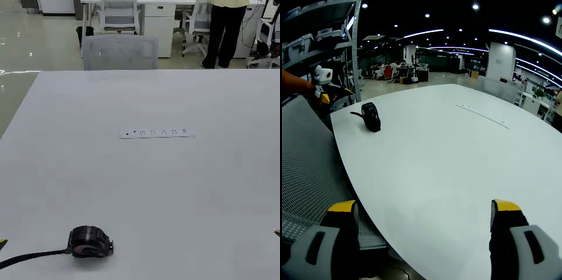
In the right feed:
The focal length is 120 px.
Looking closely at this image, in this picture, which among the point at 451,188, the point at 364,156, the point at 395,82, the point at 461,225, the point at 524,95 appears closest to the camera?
the point at 461,225

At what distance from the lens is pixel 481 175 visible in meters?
0.26

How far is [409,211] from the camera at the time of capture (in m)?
0.19

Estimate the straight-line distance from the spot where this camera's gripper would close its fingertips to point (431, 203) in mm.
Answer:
99

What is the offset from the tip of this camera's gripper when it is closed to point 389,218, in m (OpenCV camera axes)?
(-0.065, 0.070, 0.056)

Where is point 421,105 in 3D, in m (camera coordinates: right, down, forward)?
(-0.005, -0.169, 0.596)

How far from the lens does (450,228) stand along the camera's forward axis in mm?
165

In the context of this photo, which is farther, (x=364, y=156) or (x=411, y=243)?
(x=364, y=156)

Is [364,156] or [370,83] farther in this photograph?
[370,83]

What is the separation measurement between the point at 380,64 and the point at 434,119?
657.2cm

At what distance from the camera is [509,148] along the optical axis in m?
0.34

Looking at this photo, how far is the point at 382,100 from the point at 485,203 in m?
0.71

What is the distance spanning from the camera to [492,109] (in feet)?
2.10

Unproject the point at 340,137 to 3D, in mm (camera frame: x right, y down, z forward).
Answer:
(-296, -12, 375)

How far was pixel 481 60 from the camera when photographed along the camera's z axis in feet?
16.57

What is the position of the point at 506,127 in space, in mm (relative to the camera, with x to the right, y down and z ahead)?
(384, -58, 463)

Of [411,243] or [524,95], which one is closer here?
[411,243]

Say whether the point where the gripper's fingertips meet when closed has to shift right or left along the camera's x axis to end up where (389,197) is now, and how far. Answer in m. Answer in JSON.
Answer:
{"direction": "left", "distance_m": 0.070}

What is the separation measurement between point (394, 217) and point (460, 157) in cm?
21.5

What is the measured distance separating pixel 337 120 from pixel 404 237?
0.56 meters

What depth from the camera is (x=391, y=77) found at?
4744 millimetres

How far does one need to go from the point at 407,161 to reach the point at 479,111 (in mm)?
481

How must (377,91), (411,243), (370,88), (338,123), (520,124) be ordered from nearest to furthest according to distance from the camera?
1. (411,243)
2. (338,123)
3. (520,124)
4. (377,91)
5. (370,88)

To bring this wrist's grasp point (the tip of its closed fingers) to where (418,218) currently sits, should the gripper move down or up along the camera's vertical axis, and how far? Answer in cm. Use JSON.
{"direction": "down", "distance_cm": 6.9}

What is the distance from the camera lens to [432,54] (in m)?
5.52

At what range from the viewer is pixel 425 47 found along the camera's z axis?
213.05 inches

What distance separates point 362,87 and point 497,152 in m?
5.39
